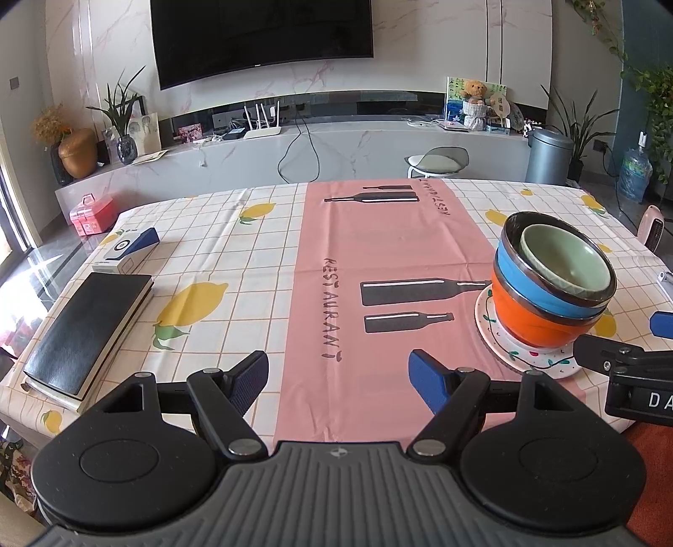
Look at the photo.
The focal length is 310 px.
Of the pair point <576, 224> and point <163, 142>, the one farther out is point <163, 142>.
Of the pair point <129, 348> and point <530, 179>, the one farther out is point <530, 179>.
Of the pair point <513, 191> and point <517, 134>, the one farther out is point <517, 134>.
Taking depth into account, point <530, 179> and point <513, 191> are 1.16 m apart.
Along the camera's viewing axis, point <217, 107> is 1.53 m out.
